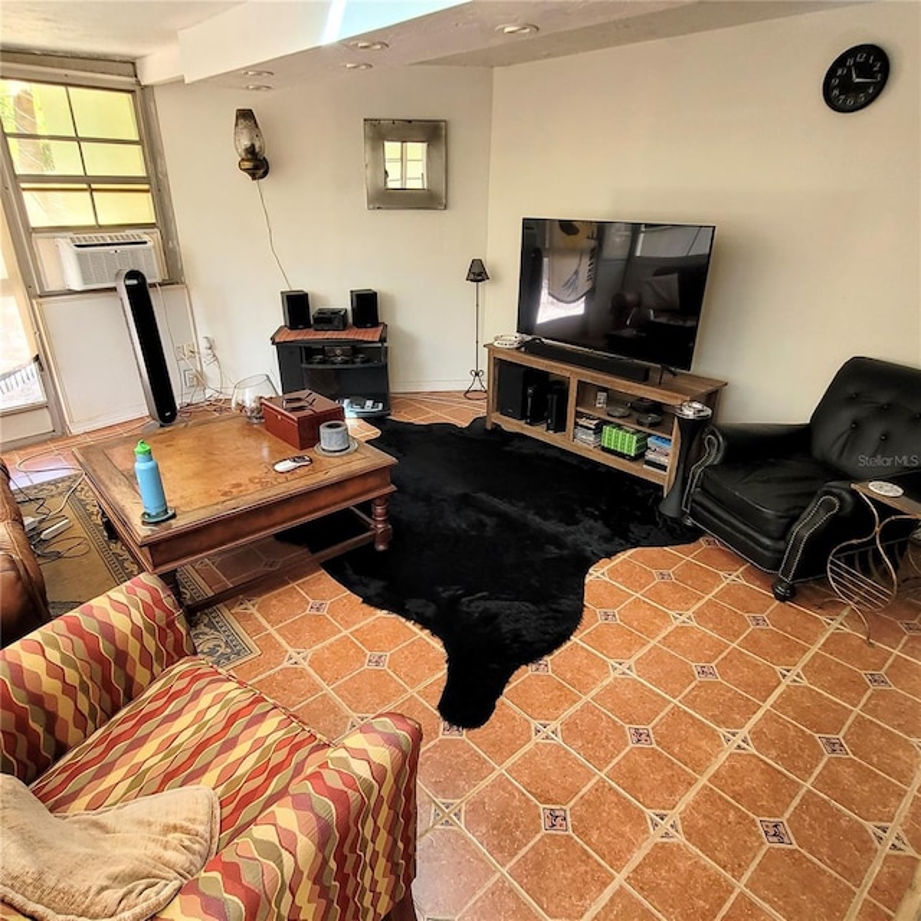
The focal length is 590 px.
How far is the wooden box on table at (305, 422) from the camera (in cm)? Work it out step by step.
Endpoints: (262, 418), (344, 418)
Actual size ≈ 37.8 cm
Size in pixels = 344 - 262 = 82 px
Depth = focal length * actual size / size in pixels = 590 * 37.8 / 82 = 272.0 cm
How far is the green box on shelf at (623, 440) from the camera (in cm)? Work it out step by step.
Endpoints: (600, 435), (647, 448)
Actual size ≈ 28.8 cm
Size in pixels = sqrt((647 - 600)^2 + (448 - 435)^2) = 49 px
Depth = focal length * actual size / size in pixels = 590 * 28.8 / 49 = 346.8 cm
